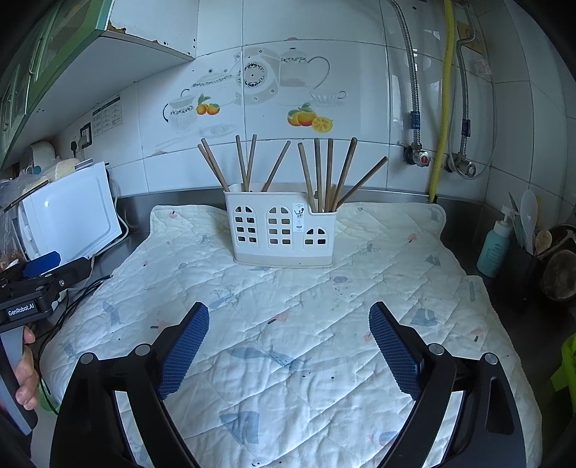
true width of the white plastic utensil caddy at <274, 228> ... 0.187 m.
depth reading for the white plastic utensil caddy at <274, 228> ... 0.379 m.
